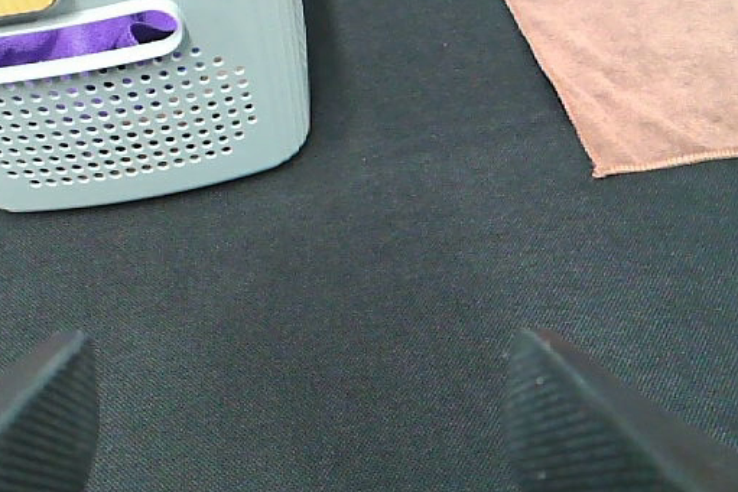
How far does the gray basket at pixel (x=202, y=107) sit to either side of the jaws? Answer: left: 5.2 centimetres
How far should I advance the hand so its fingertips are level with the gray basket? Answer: around 30.4 centimetres
